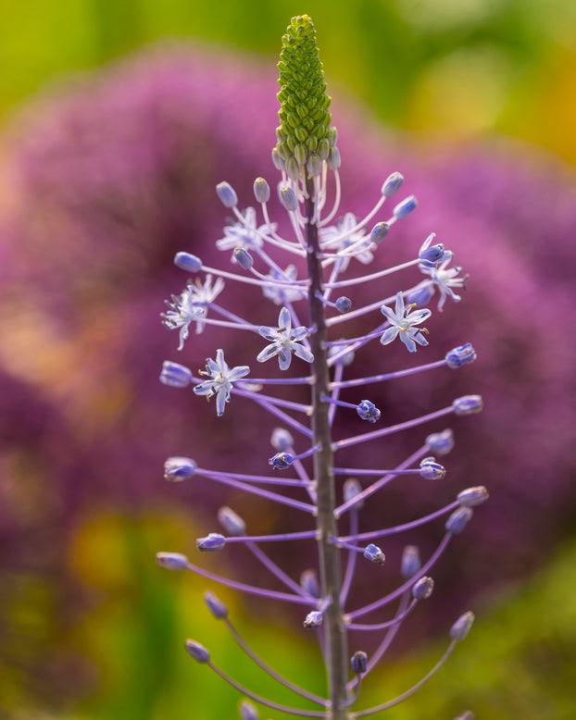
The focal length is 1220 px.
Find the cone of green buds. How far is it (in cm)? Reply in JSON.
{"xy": [304, 105], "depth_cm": 35.1}
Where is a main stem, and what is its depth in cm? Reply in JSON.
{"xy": [324, 480], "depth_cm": 37.8}
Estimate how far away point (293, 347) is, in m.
0.342
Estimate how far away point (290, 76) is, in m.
0.349
